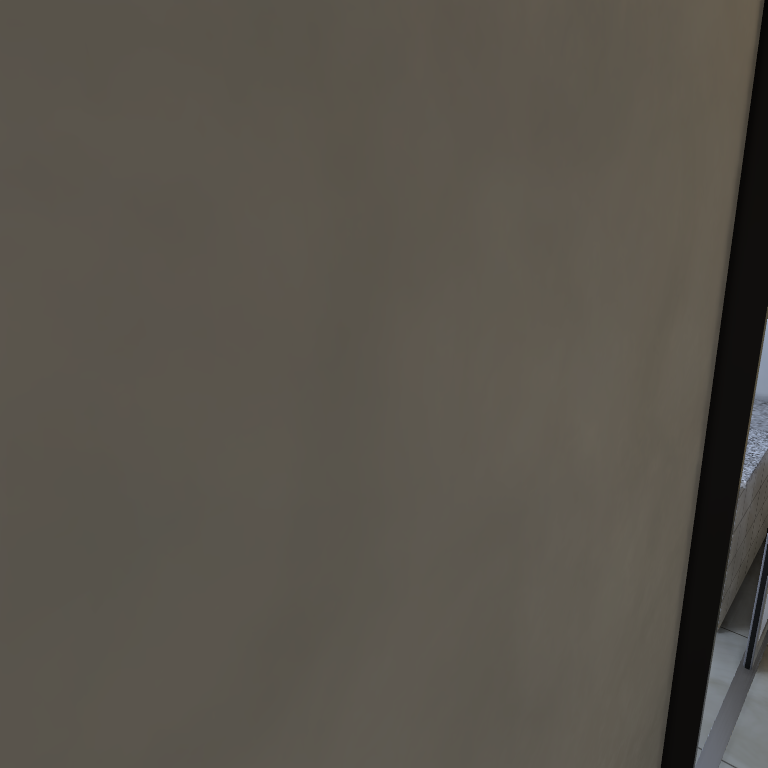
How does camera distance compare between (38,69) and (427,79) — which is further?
(427,79)

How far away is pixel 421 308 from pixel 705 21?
646 millimetres

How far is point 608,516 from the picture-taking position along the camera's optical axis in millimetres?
851

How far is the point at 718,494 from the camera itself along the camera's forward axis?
1.214m

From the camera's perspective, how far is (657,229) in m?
0.782

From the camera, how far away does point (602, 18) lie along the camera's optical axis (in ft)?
1.866

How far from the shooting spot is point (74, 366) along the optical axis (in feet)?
0.884

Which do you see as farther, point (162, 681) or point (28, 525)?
point (162, 681)

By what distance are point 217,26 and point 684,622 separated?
4.842ft

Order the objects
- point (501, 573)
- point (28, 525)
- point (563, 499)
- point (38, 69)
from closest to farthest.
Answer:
1. point (38, 69)
2. point (28, 525)
3. point (501, 573)
4. point (563, 499)

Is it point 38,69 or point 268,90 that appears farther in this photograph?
point 268,90

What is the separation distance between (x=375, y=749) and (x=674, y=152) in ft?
2.510

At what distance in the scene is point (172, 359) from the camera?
0.999ft

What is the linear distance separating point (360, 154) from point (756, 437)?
2549mm

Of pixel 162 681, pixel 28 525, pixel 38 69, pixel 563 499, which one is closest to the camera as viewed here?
pixel 38 69

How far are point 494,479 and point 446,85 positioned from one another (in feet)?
1.135

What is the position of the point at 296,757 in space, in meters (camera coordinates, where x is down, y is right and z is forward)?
(0.271, -0.063, 0.437)

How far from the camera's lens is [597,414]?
0.748m

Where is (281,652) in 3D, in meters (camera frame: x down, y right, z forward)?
(0.180, -0.069, 0.404)

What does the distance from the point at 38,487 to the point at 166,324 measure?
0.093 m

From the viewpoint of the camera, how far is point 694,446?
3.763 feet

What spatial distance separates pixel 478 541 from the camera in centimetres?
58.0

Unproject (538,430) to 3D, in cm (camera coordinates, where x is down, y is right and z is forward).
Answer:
(4.9, 16.2, 63.2)
